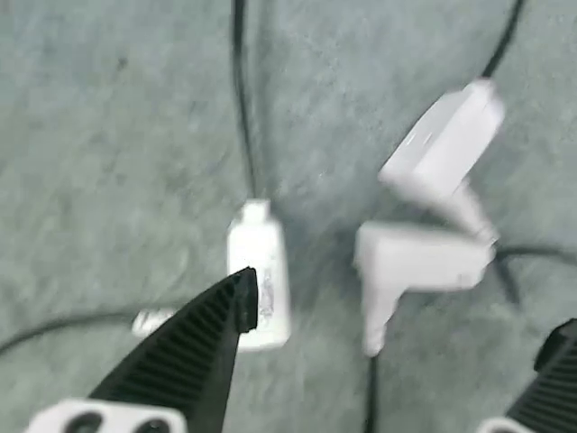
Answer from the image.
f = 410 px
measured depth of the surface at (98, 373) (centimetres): 18
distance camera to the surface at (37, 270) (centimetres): 16
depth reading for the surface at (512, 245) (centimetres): 21
